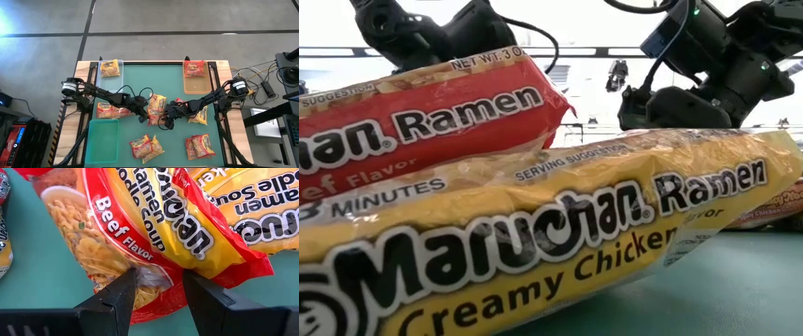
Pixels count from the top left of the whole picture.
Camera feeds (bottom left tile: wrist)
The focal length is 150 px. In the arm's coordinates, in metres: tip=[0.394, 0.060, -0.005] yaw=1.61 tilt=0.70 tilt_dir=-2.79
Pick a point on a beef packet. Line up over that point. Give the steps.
Beef packet: at (139, 238)
Where the gripper would land: (164, 277)
Gap right in the picture ≈ -0.009 m
Gap up in the picture ≈ 0.020 m
Picture right, in the arm's axes = (cos(yaw), sin(yaw)) = (cos(1.61), sin(1.61)) = (-0.039, 0.999)
Picture up, in the arm's axes = (-sin(yaw), cos(yaw)) = (-0.999, -0.039)
Move = gap right · picture right + gap up · picture up = -0.009 · (-0.039, 0.999) + 0.020 · (-0.999, -0.039) = (-0.020, -0.010) m
Target = tip + move = (0.394, 0.060) + (-0.020, -0.010) = (0.374, 0.050) m
Length of the move = √((-0.020)² + (-0.010)²) = 0.022 m
Lined up to begin with (within 0.02 m)? 0.022 ≥ 0.02, so no
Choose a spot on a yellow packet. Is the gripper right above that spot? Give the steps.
Yellow packet: at (243, 210)
Where the gripper would land: (164, 277)
Gap right in the picture ≈ 0.054 m
Gap up in the picture ≈ 0.038 m
Picture right, in the arm's axes = (cos(yaw), sin(yaw)) = (cos(1.61), sin(1.61)) = (-0.039, 0.999)
Picture up, in the arm's axes = (-sin(yaw), cos(yaw)) = (-0.999, -0.039)
Move = gap right · picture right + gap up · picture up = 0.054 · (-0.039, 0.999) + 0.038 · (-0.999, -0.039) = (-0.040, 0.052) m
Target = tip + move = (0.394, 0.060) + (-0.040, 0.052) = (0.354, 0.112) m
Length of the move = √((-0.040)² + 0.052²) = 0.066 m
Lined up (within 0.02 m)? 0.066 ≥ 0.02, so no
